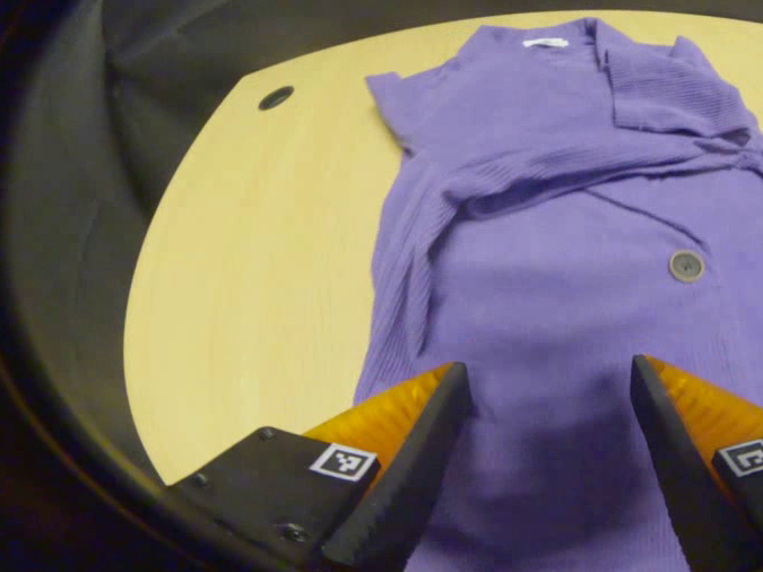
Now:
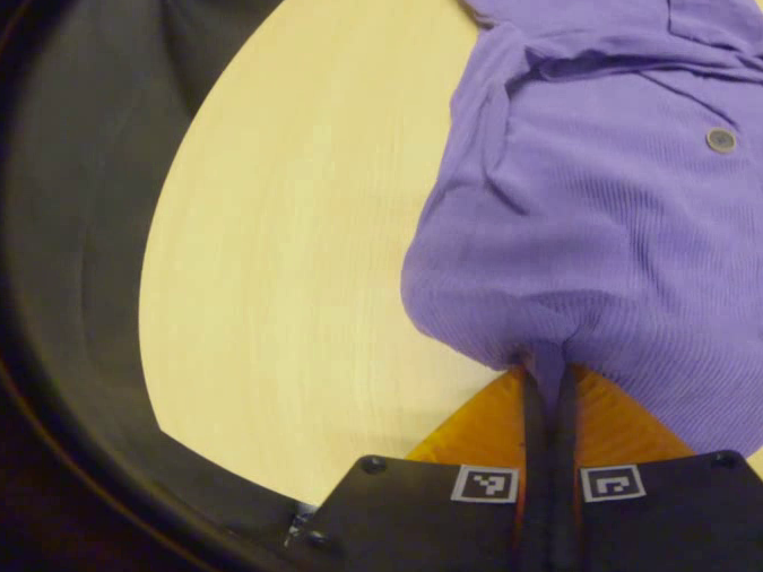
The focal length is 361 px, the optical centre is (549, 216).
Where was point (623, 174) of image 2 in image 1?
[579, 334]
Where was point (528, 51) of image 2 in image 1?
[447, 195]
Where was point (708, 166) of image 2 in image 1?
[673, 301]
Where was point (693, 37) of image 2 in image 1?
[643, 127]
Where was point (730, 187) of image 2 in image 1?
[709, 315]
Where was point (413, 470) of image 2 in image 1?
on the gripper
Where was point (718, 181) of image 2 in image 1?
[694, 312]
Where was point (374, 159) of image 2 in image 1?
[307, 326]
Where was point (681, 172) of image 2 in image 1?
[648, 313]
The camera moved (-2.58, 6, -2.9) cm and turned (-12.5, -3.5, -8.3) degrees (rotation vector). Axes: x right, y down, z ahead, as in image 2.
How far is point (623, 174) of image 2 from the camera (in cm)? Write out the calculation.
Same point in image 1: (579, 334)
Lens distortion: too large to triangulate
Estimated depth ≈ 21.5 cm
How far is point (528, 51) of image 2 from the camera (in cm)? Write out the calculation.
Same point in image 1: (447, 195)
Lens distortion: too large to triangulate
Estimated depth ≈ 23.2 cm
